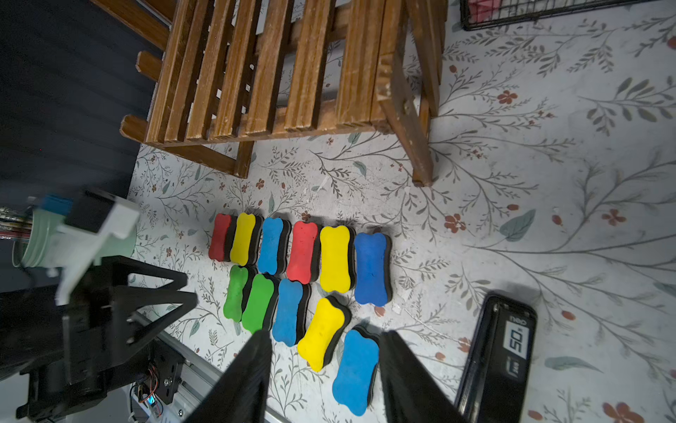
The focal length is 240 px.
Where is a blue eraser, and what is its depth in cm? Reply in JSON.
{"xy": [371, 244], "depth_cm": 25.7}
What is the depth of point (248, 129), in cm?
18.8
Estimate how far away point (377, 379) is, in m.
0.250
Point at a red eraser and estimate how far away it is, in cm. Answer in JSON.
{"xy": [304, 260], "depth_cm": 29.7}
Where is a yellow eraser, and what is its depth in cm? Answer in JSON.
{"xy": [336, 237], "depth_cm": 28.1}
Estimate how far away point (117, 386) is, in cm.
38.3
